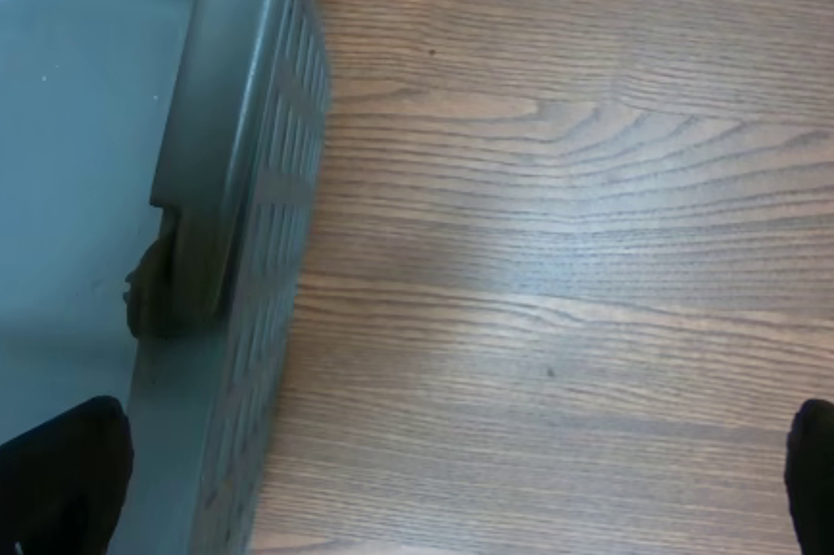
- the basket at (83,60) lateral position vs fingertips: Left: 23.1 centimeters
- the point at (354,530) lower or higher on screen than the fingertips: Lower
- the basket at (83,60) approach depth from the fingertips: 31.9 centimeters
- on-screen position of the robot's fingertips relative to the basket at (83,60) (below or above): Below
